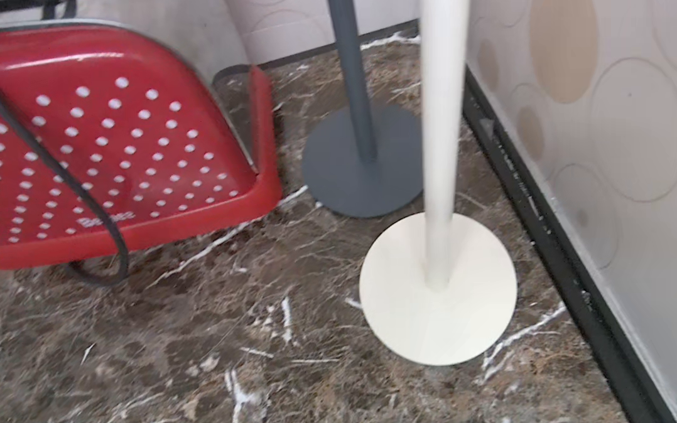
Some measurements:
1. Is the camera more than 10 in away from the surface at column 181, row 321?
yep
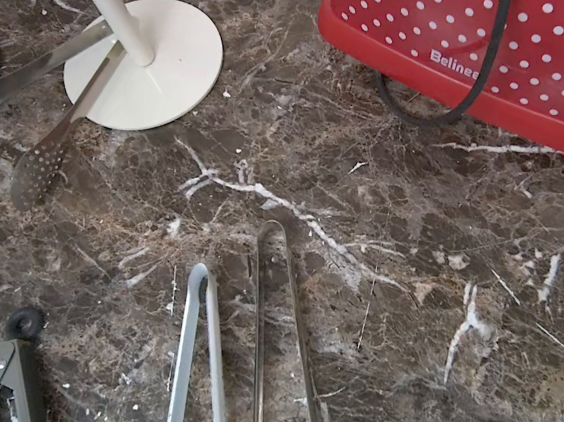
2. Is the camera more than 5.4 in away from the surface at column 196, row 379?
yep
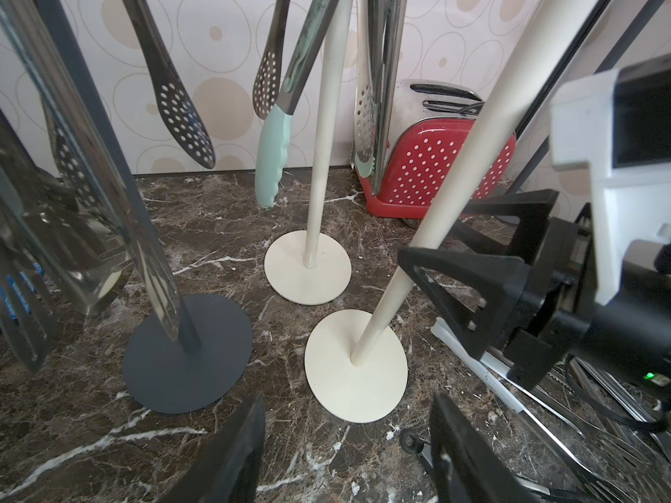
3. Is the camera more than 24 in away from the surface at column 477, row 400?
nope
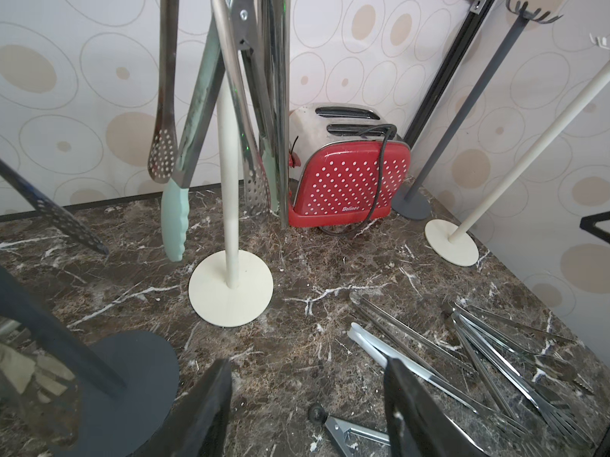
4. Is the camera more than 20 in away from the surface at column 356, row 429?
nope
